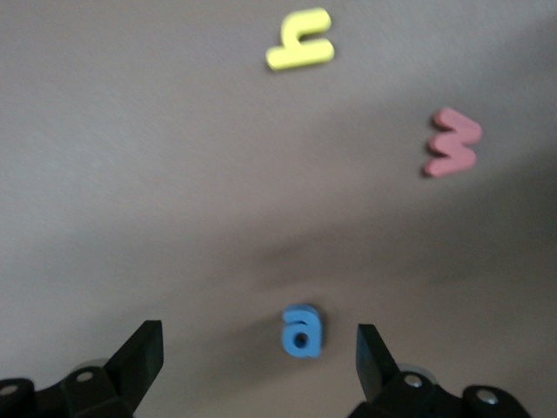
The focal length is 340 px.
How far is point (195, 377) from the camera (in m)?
0.23
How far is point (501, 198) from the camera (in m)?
0.19
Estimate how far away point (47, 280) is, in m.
0.21
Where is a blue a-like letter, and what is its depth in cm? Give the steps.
Location: (302, 331)
Edge pixels: (301, 305), (301, 357)
Span in the image = 357 − 305 = 52 px
Real span ≈ 3.4 cm
Depth = focal length × real span / span in the image = 340 × 3.4 / 52 = 22.2 cm
